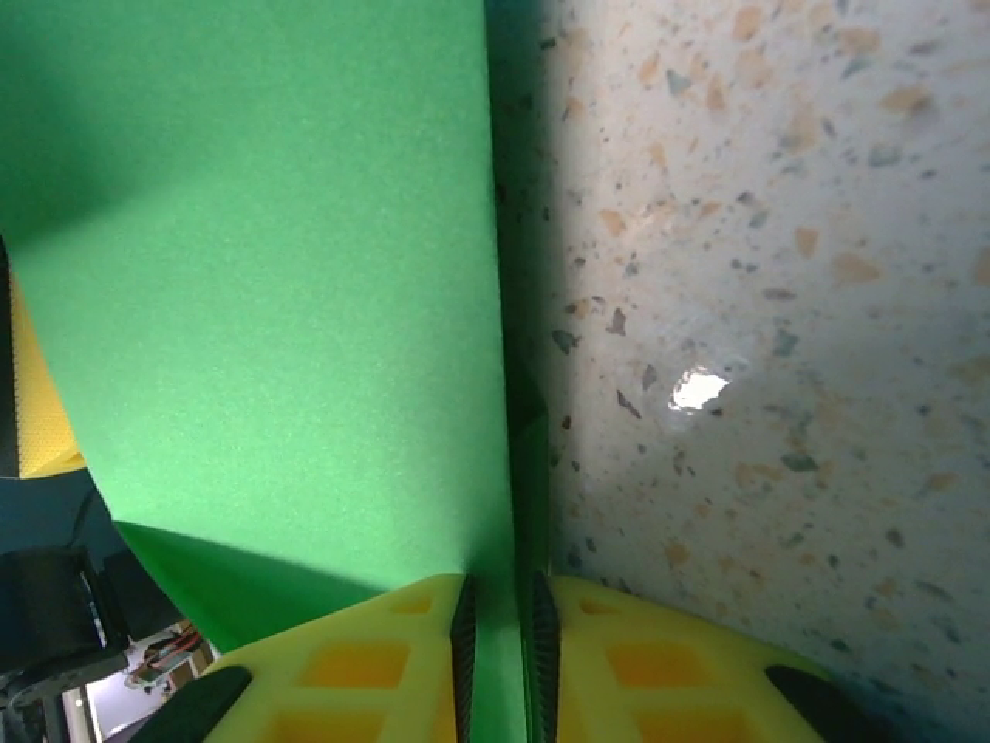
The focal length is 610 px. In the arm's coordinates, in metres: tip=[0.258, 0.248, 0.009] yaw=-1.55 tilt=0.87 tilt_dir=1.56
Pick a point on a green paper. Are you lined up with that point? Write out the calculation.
Green paper: pixel (245, 186)
Where the gripper would land if lowered straight down: (506, 602)
Gap right in the picture ≈ -0.036 m
Gap up in the picture ≈ 0.060 m
Picture right, in the arm's axes = (cos(yaw), sin(yaw)) = (cos(-1.55), sin(-1.55)) = (0.021, -1.000)
Picture up, in the arm's axes = (-sin(yaw), cos(yaw)) = (1.000, 0.021)
Move = gap right × picture right + gap up × picture up = -0.036 × (0.021, -1.000) + 0.060 × (1.000, 0.021) = (0.059, 0.037) m
Target = tip + move = (0.258, 0.248) + (0.059, 0.037) = (0.317, 0.285) m
Length of the move = √(0.059² + 0.037²) = 0.070 m
Lined up (within 0.02 m)? 0.070 ≥ 0.02, so no
